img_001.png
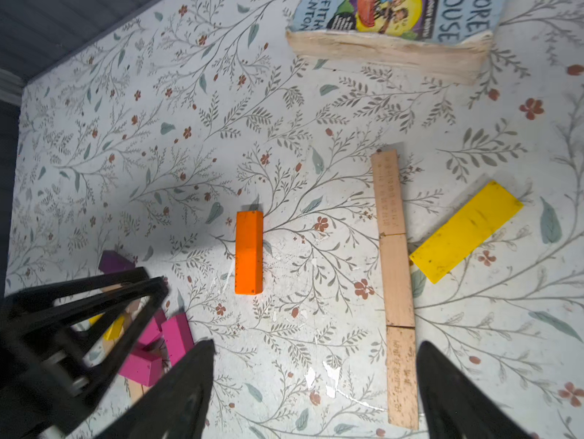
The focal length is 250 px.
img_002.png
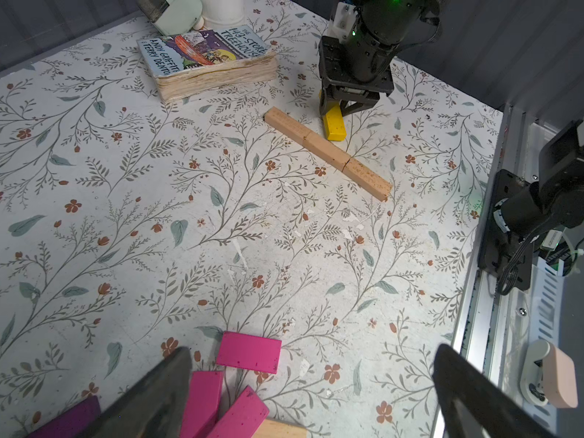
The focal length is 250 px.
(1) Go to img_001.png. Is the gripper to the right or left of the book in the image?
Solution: left
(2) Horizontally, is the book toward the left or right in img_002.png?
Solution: left
